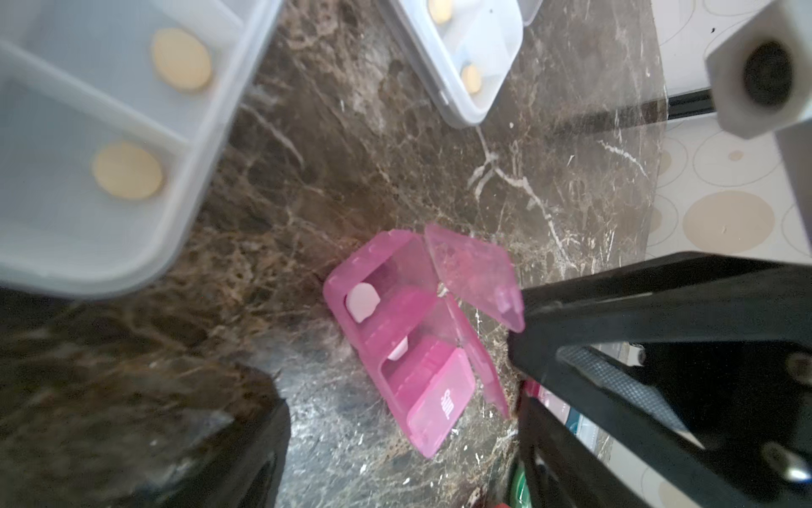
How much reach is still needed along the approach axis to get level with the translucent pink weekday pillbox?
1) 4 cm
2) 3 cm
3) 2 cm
3
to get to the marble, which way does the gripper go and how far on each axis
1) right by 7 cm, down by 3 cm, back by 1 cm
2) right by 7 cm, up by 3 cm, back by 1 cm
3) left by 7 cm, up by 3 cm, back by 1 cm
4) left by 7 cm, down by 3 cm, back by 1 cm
3
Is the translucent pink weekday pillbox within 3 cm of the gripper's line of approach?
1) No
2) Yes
2
